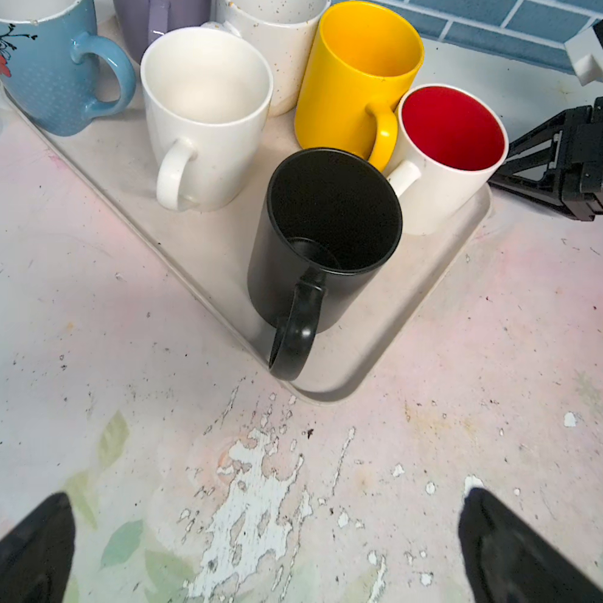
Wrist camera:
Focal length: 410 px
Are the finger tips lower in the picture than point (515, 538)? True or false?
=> False.
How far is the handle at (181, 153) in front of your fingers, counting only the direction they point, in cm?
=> 18.1 cm.
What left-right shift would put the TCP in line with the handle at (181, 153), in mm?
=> 51 mm left.
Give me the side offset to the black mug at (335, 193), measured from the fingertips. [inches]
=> 1.8 in right.
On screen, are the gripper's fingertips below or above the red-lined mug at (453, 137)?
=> Below.
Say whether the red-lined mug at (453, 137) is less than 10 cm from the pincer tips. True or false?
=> False.
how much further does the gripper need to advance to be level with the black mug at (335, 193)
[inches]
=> 8.2 in.
